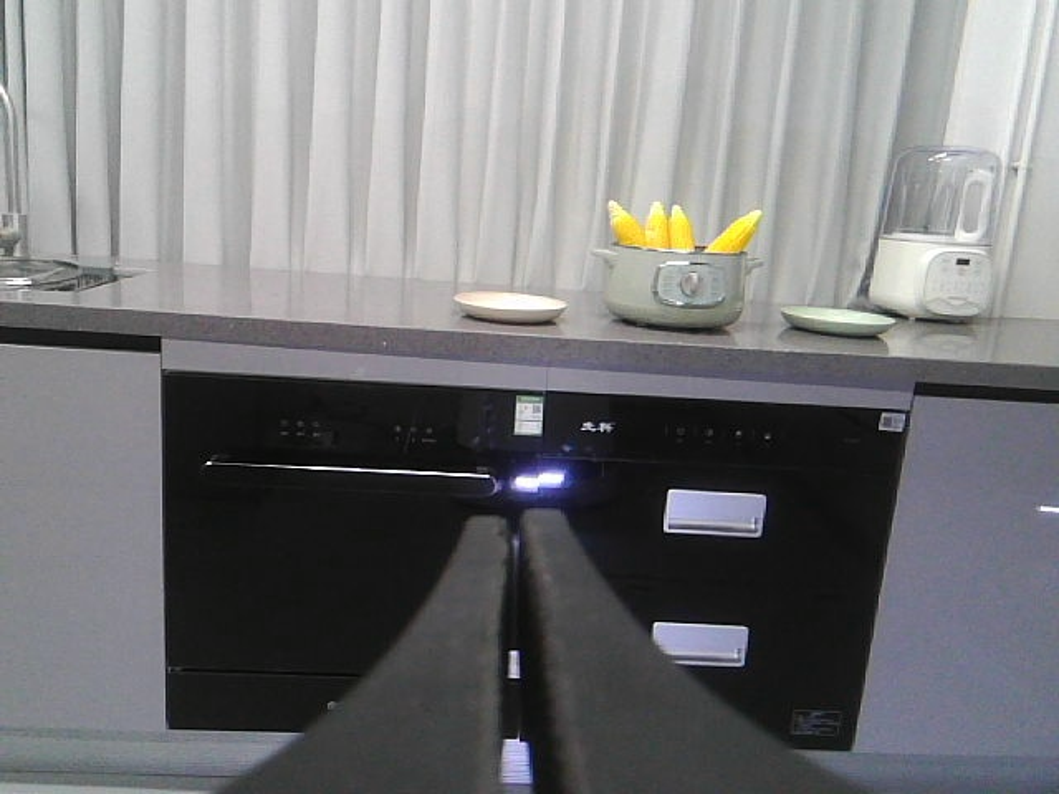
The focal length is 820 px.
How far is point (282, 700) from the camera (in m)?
1.342
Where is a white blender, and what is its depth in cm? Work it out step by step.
Location: (939, 232)
Opposite edges: (927, 318), (942, 148)
Size in pixels = sqrt((942 - 927)^2 + (318 - 148)^2) = 171 px
True size: about 34.8 cm
Depth = focal length * true size / size in pixels = 820 * 34.8 / 171 = 166.9 cm
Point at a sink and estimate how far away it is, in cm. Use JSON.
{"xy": [50, 273], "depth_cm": 147.8}
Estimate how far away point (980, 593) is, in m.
1.376
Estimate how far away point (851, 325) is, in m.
1.409
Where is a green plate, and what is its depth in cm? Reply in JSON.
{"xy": [839, 323], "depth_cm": 141.1}
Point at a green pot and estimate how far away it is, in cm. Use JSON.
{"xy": [677, 293], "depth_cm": 131.6}
